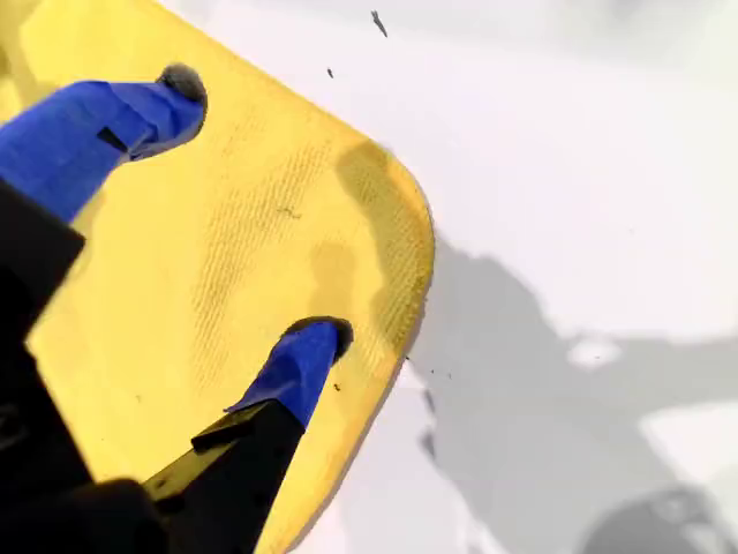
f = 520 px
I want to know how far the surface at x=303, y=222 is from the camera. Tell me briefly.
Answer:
The depth at the surface at x=303, y=222 is 18.7 centimetres.
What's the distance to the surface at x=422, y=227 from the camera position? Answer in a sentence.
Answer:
From the viewpoint of this photo, the surface at x=422, y=227 is 16.4 centimetres away.
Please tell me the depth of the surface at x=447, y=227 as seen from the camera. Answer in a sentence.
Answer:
From the lens, the surface at x=447, y=227 is about 15.9 centimetres away.
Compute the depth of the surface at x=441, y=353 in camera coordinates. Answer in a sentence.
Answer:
Relative to the camera, the surface at x=441, y=353 sits at a depth of 17.0 centimetres.
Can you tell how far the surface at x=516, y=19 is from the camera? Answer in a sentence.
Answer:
Along the camera's viewing axis, the surface at x=516, y=19 is 13.4 centimetres out.
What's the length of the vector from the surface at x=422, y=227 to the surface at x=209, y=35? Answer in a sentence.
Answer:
In the real scene, the surface at x=422, y=227 and the surface at x=209, y=35 are separated by 10.7 centimetres, point to point.
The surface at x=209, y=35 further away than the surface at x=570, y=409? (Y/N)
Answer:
Y
